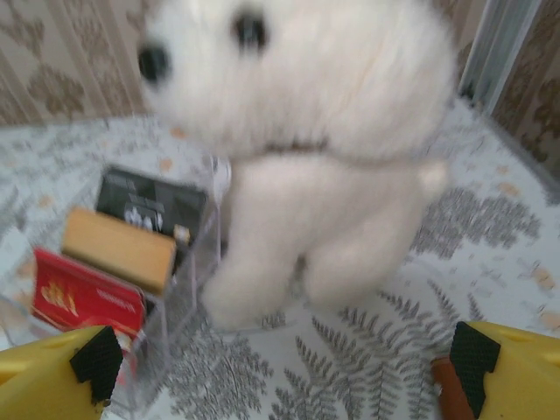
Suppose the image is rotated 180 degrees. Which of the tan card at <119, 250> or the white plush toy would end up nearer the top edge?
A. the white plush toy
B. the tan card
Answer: B
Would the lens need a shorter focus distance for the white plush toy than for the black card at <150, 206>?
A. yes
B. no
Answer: A
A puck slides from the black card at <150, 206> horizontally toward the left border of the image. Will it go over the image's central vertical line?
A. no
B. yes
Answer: A
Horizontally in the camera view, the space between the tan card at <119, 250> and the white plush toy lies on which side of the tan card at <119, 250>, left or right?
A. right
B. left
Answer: A
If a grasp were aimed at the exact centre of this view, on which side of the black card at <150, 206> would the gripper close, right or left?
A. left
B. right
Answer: B
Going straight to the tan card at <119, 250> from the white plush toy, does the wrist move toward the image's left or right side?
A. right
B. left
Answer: B
